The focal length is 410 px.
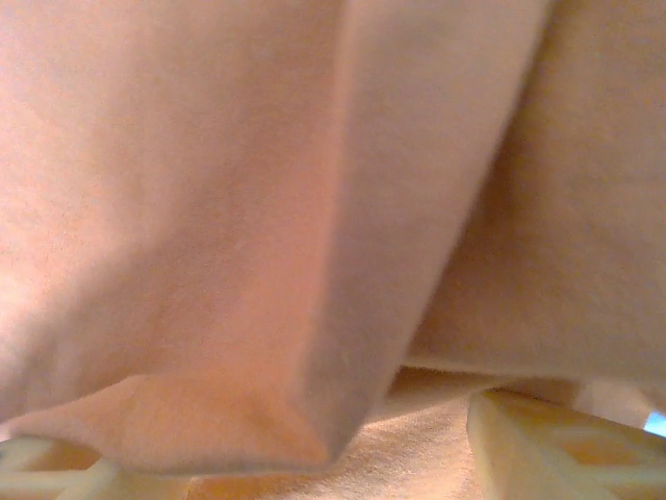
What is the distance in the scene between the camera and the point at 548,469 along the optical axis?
60mm

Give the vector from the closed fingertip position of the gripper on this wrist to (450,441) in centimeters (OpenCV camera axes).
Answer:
(2.7, 0.9, 0.4)

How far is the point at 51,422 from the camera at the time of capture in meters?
0.07

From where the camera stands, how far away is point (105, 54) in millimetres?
86

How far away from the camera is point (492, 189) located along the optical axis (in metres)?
0.07

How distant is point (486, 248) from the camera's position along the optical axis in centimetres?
6.8

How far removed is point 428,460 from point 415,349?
46mm

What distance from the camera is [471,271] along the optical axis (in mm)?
68

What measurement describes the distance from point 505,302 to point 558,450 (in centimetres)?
2.5

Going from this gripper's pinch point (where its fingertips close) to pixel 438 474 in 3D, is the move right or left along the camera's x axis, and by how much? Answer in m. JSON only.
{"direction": "right", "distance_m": 0.025}

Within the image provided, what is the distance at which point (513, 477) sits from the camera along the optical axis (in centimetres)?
7.2

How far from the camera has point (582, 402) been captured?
0.08 meters

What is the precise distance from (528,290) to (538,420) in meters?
0.03

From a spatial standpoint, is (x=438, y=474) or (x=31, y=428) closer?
(x=31, y=428)

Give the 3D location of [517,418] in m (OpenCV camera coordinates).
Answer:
(0.034, 0.030, 0.074)

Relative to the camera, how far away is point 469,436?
9.2cm

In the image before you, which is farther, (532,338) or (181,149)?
(181,149)

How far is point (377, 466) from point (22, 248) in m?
0.10

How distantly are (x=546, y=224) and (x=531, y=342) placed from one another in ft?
0.06

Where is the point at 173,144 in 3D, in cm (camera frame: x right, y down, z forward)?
(-3.4, -2.3, 8.5)

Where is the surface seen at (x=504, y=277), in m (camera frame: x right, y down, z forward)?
(0.028, 0.004, 0.067)

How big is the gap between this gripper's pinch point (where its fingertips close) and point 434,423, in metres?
0.02

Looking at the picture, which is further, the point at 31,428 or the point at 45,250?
the point at 45,250
